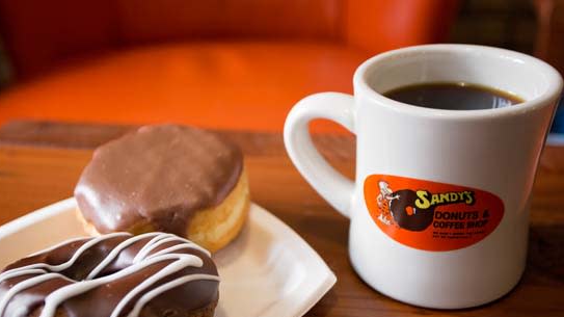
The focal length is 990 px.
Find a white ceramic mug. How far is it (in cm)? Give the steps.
Position in the image: (434, 172)
Edge pixels: (426, 305), (442, 45)
Apparent size = sqrt((442 - 426)^2 + (305 - 45)^2) = 260 px
True size ≈ 10.2 cm
Depth = focal length * true size / apparent size = 990 * 10.2 / 260 = 38.8 cm
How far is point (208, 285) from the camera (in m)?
0.37
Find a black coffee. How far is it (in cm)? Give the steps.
Position in the image: (453, 96)
Edge pixels: (383, 94), (522, 100)
Apparent size = sqrt((522 - 383)^2 + (100 - 94)^2) = 139 px
True size ≈ 5.8 cm
Depth = focal length * true size / apparent size = 990 * 5.8 / 139 = 41.3 cm
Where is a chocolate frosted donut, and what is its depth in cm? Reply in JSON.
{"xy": [100, 308], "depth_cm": 34.9}
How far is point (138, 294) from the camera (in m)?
0.35
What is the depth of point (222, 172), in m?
0.44
